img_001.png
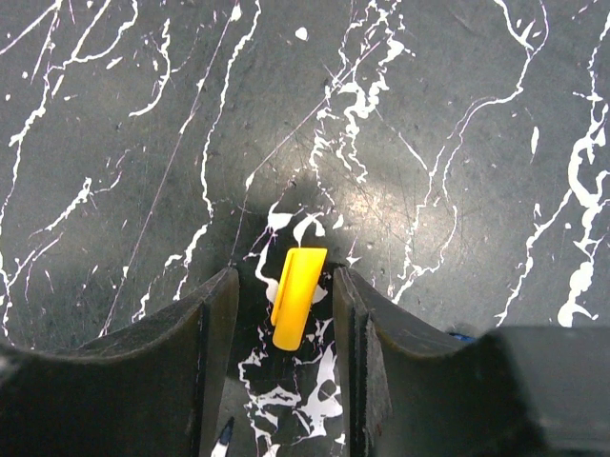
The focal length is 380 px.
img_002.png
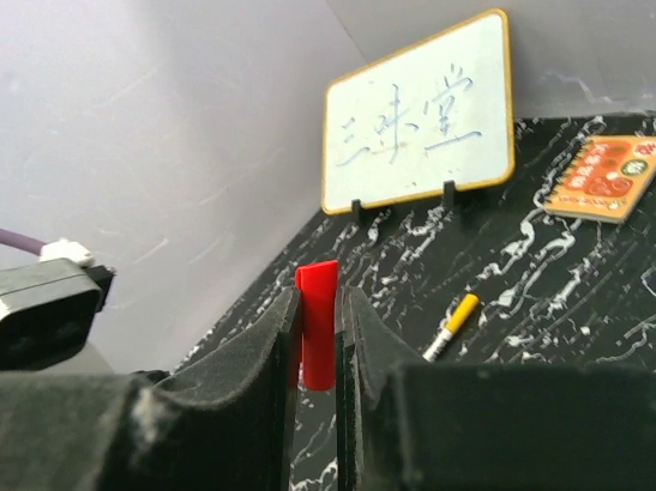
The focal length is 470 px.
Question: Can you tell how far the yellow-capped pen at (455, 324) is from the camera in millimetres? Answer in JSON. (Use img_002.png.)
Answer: {"answer_mm": 433}

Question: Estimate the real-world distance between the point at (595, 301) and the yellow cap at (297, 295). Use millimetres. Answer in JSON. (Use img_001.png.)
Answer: {"answer_mm": 124}

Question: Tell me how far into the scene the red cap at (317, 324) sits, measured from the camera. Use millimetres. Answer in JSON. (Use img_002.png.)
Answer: {"answer_mm": 144}

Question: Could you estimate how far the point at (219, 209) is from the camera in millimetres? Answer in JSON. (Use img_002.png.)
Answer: {"answer_mm": 746}

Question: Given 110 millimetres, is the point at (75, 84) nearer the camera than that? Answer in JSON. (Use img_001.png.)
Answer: {"answer": false}

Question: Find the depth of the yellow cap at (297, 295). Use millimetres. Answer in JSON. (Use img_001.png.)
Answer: {"answer_mm": 146}

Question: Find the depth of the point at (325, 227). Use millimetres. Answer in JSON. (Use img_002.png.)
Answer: {"answer_mm": 734}

